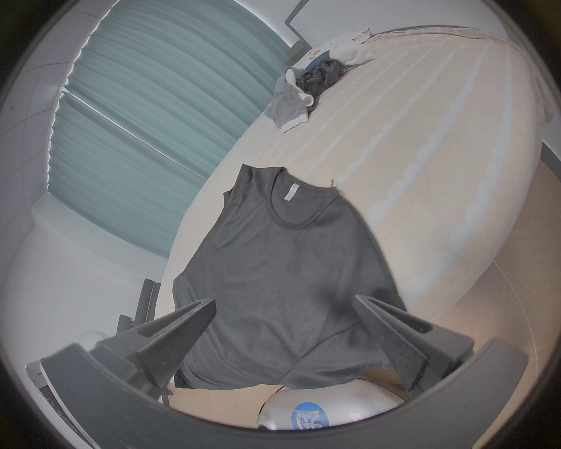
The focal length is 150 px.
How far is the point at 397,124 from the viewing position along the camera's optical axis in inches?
6.31

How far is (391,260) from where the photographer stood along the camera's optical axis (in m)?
0.114

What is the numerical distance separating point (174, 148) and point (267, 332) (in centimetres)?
183.3

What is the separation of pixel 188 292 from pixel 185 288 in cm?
4.0

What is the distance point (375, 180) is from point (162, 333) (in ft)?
0.723

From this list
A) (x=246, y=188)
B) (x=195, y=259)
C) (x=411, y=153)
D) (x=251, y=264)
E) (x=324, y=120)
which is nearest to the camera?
(x=411, y=153)

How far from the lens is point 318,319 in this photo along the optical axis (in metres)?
0.130

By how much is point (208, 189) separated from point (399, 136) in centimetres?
102.2

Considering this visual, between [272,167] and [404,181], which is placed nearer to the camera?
[404,181]

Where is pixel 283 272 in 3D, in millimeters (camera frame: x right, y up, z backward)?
(4, -63, -193)

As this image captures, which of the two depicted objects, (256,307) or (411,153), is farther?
(256,307)

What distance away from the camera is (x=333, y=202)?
18.4 centimetres

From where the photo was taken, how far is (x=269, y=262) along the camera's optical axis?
0.724ft

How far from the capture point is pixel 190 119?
3.872 feet

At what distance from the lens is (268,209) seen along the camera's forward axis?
287 millimetres

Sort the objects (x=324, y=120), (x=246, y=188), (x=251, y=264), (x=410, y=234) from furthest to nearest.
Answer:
(x=246, y=188), (x=324, y=120), (x=251, y=264), (x=410, y=234)

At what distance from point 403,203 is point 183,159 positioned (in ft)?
6.129

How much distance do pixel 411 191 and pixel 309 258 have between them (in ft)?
0.435

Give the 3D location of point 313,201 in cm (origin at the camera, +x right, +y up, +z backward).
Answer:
(4.8, 3.3, -21.3)

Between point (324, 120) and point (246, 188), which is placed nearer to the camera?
point (324, 120)

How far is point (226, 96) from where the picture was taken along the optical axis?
1155 millimetres

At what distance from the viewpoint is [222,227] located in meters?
0.413

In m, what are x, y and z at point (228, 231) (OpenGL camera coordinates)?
(-0.134, -0.017, -0.378)
